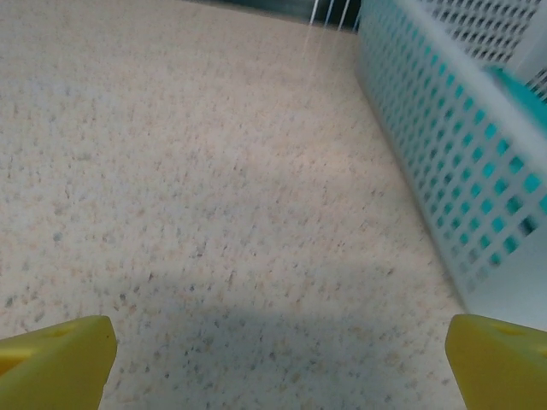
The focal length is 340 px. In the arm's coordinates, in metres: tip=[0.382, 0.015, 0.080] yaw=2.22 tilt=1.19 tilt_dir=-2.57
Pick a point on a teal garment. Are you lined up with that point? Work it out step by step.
Teal garment: at (518, 87)
Spot straight below the gripper: (249, 392)
Gap right in the image ~ 0.214 m
Gap up in the image ~ 0.233 m
Image right, in the arm's axes = (cos(yaw), sin(yaw)) = (cos(2.22), sin(2.22)) = (-0.605, 0.797)
Image up, in the arm's axes = (-sin(yaw), cos(yaw)) = (-0.797, -0.605)
Move = gap right * image right + gap up * image up = 0.214 * (-0.605, 0.797) + 0.233 * (-0.797, -0.605) = (-0.315, 0.030) m
New position = tip + move = (0.382, 0.015) + (-0.315, 0.030) = (0.067, 0.045) m
Length of the move = sqrt((-0.315)**2 + 0.030**2) = 0.316 m
Lined up (within 0.02 m)? 0.316 >= 0.02, so no
